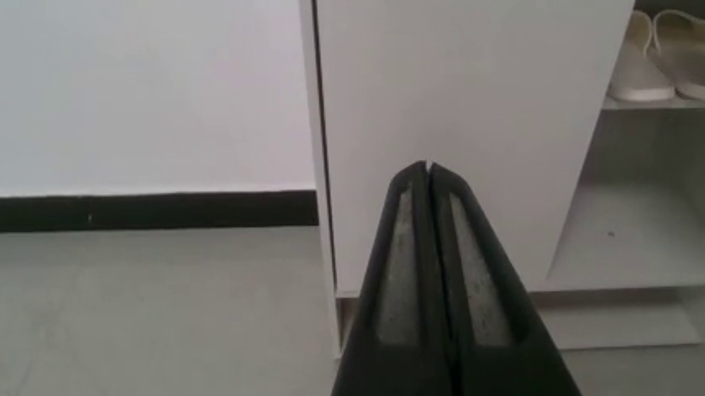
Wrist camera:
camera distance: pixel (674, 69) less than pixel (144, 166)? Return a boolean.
True

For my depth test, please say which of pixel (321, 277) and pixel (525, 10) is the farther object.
Pixel (321, 277)

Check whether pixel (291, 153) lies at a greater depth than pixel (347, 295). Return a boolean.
True

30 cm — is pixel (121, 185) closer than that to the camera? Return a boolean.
False

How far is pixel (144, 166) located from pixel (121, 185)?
5.1 cm

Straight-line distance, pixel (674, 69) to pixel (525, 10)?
23.2 cm

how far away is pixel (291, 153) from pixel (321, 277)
17.3 cm

